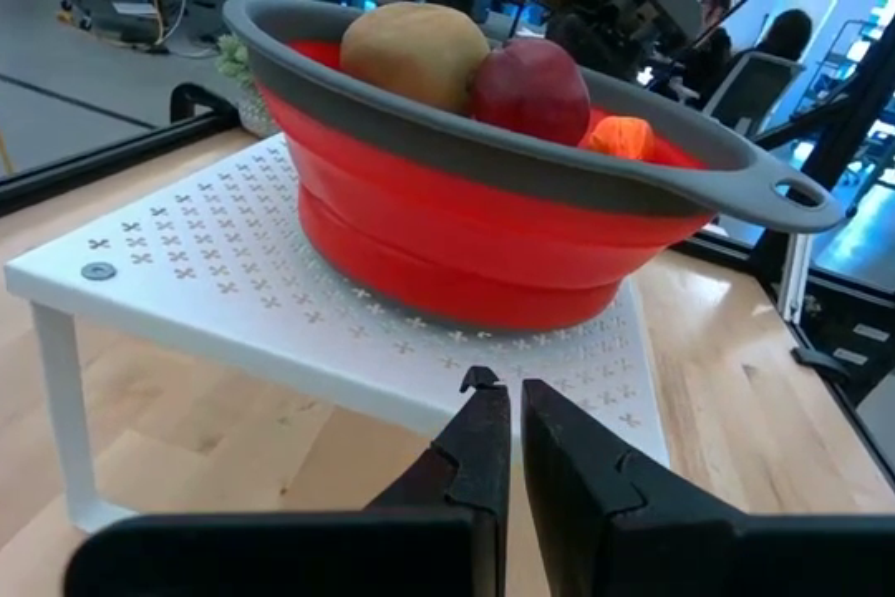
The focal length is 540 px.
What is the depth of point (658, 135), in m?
0.259
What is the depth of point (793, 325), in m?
0.634
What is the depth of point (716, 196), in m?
0.133
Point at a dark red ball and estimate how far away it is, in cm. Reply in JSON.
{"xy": [532, 87], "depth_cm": 19.8}
